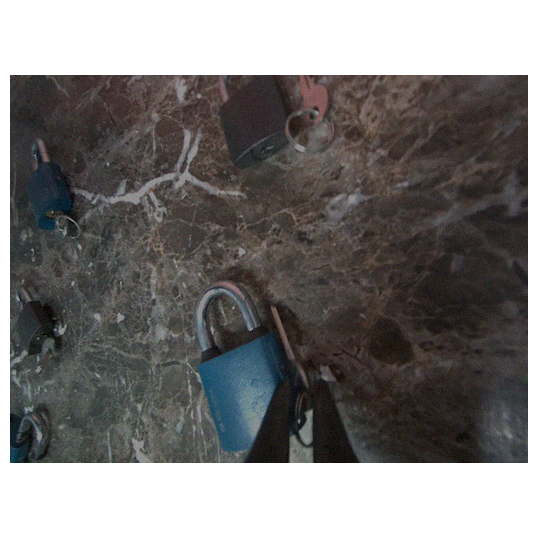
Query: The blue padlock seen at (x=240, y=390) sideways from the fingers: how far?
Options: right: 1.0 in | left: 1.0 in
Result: left: 1.0 in
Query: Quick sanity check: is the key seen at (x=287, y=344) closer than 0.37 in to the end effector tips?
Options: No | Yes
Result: No
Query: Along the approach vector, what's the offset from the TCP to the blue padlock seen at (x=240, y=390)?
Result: 0.3 in
